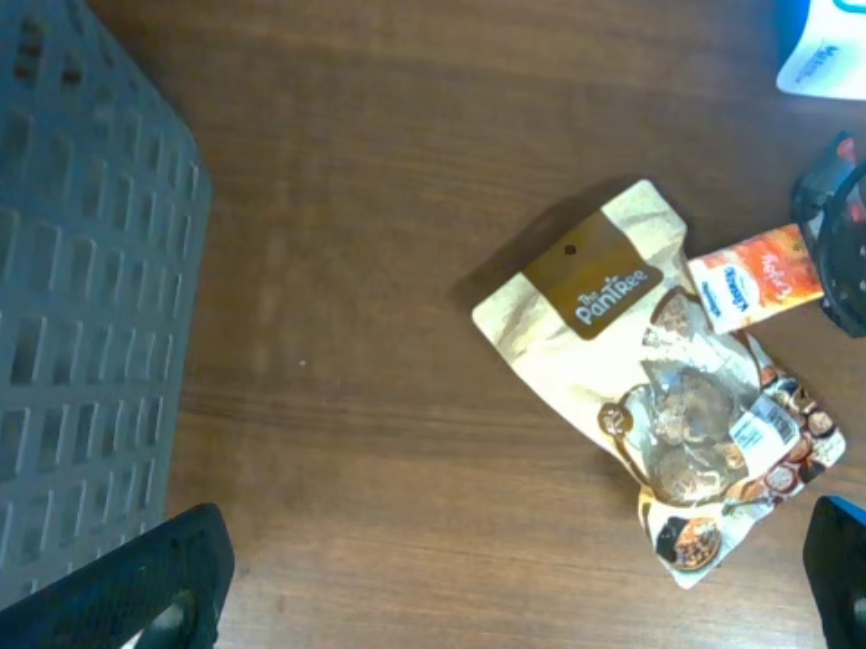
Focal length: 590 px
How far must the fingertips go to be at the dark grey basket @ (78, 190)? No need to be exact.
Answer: 27 centimetres
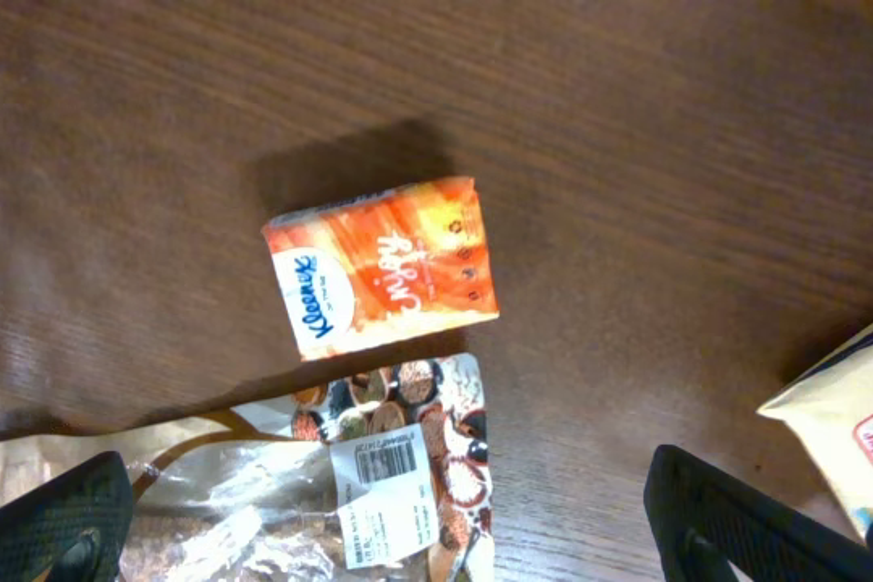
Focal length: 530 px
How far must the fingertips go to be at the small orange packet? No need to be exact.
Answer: 10 centimetres
